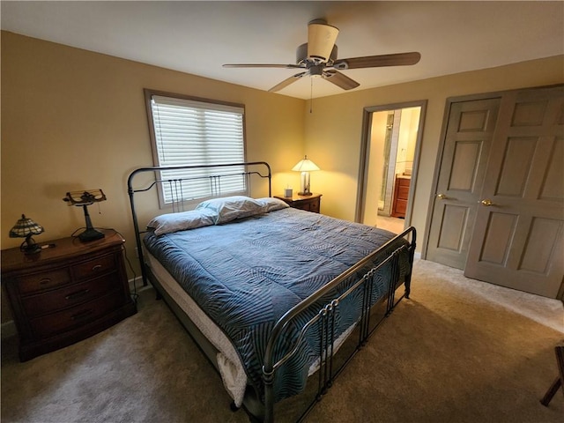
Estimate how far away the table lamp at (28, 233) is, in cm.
182.3
